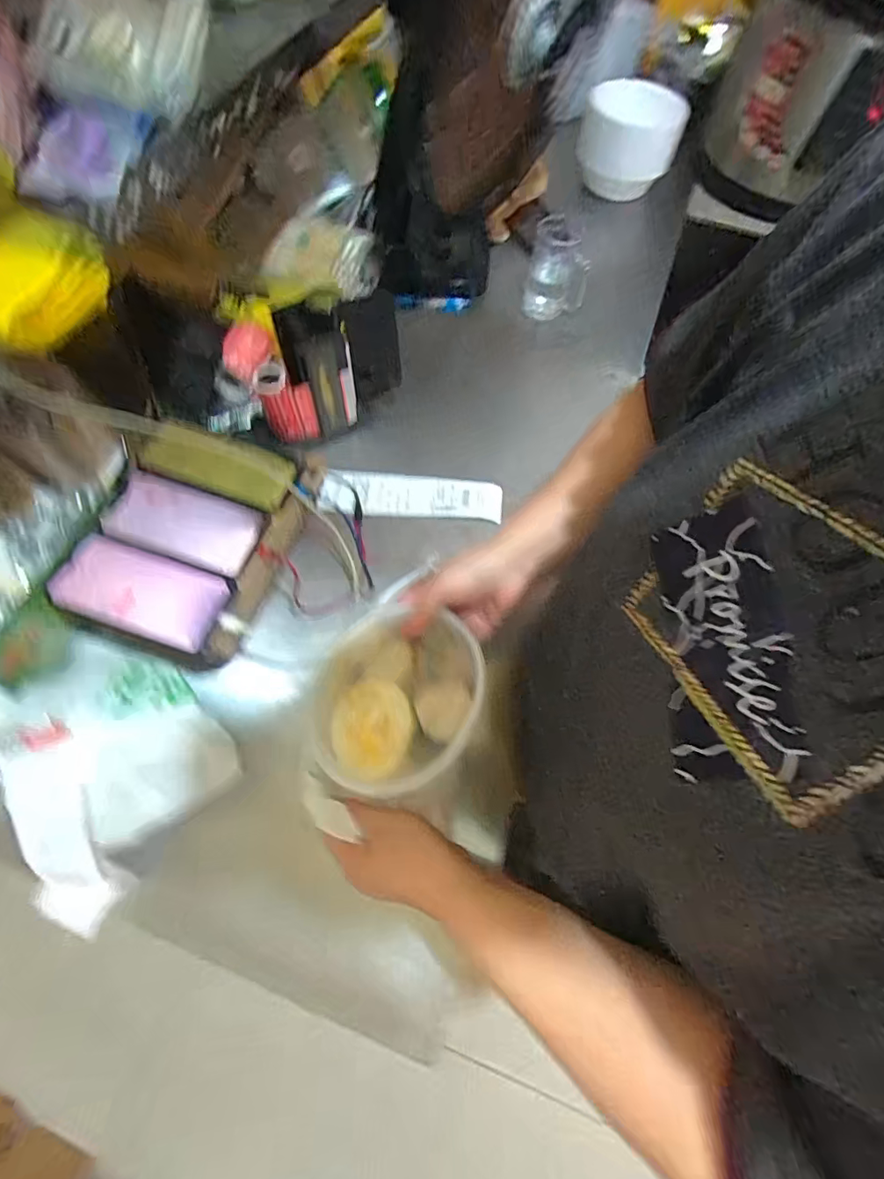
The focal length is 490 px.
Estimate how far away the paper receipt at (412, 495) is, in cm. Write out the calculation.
Edges: (320, 491), (502, 503)
Physical span ≈ 24.3 cm
Span in pixels = √((502 - 320)² + (503 - 491)²) = 182 px
Depth = focal length · physical span / span in pixels = 490 · 24.3 / 182 = 65.4 cm
